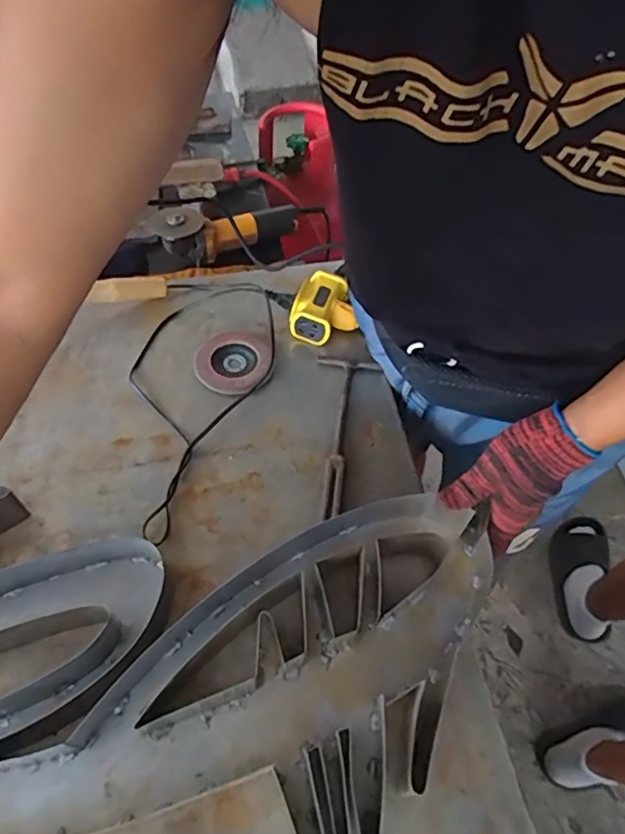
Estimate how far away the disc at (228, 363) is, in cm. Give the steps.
Opposite edges: (193, 364), (271, 364)
Actual size ~ 9.6 cm
Size in the image = 271 - 193 = 78 px
Focal length ~ 570 px
Distance from the camera = focal length * actual size / size in the image = 570 * 9.6 / 78 = 70.2 cm
